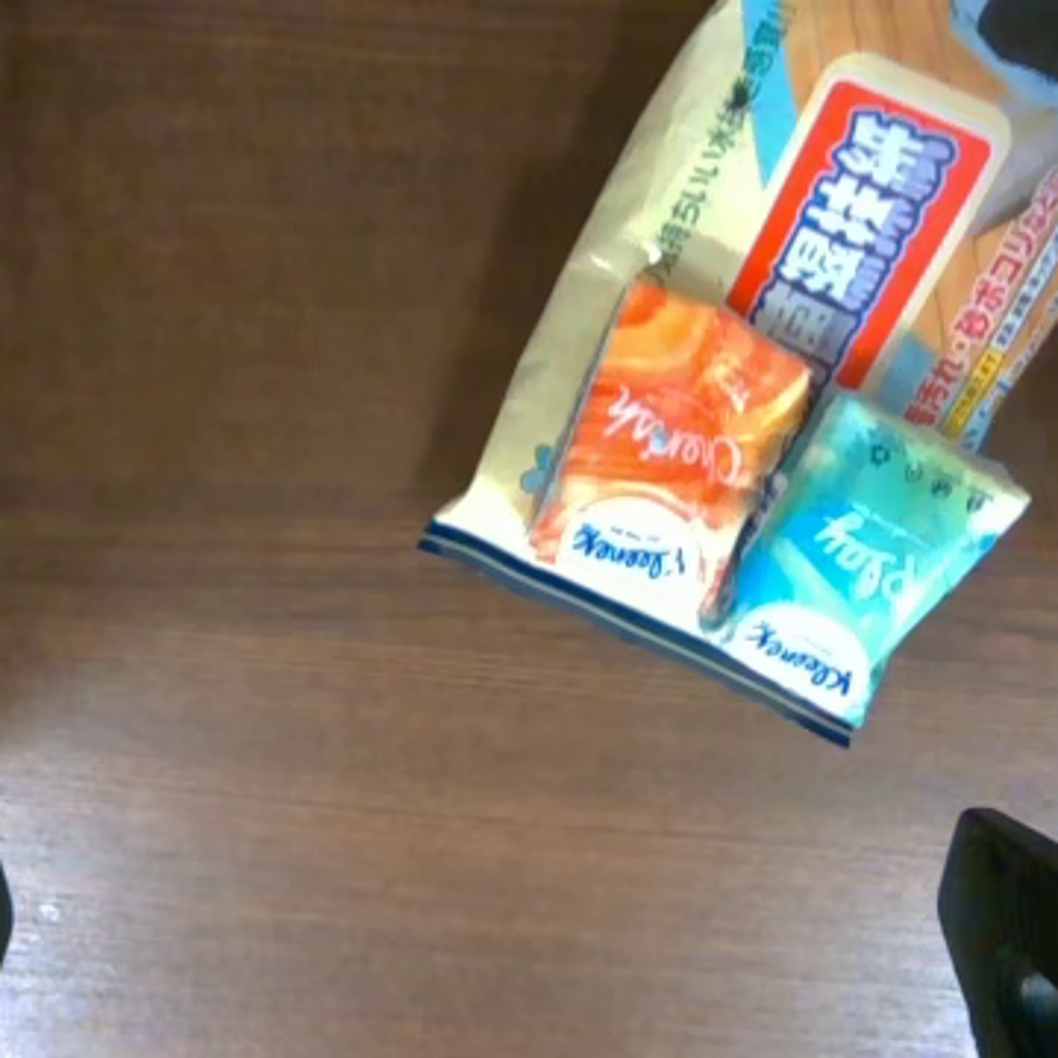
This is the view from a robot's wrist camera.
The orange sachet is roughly 51 millimeters across.
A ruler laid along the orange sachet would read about 77 millimeters.
